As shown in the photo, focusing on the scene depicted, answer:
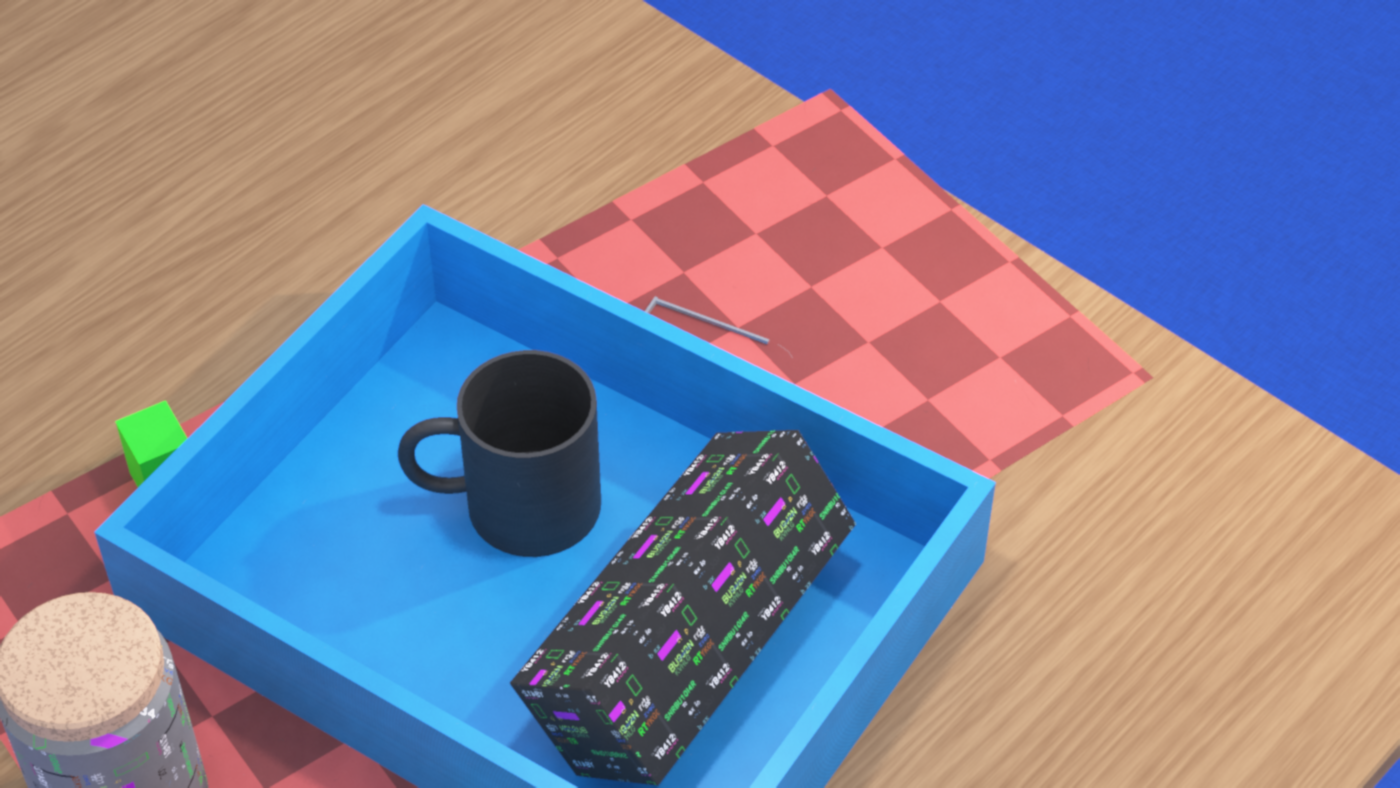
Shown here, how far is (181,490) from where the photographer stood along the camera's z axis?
1400mm

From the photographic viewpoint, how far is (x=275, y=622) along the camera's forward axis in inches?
52.07

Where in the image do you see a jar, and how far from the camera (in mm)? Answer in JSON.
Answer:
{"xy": [95, 699], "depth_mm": 1208}

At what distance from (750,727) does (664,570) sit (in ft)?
0.35

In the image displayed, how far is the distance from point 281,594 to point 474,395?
0.524 feet

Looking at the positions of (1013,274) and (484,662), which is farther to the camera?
(1013,274)

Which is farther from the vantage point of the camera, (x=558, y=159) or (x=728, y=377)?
(x=558, y=159)

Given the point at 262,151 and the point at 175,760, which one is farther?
the point at 262,151

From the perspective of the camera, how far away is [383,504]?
1.46m

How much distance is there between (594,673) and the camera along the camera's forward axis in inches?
50.30

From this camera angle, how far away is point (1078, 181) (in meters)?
2.85

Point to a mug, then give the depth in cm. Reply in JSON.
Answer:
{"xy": [521, 420], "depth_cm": 146.2}

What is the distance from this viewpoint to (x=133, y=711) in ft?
3.98

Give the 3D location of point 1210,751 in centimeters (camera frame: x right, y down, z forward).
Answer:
(28.0, 19.6, 135.9)

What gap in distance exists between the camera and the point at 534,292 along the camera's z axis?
1.50 meters

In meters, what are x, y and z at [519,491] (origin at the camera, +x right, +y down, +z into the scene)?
(-0.102, 0.055, 1.392)

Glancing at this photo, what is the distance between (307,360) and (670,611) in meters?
0.30

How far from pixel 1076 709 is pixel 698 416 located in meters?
0.29

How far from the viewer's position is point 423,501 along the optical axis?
4.809 ft
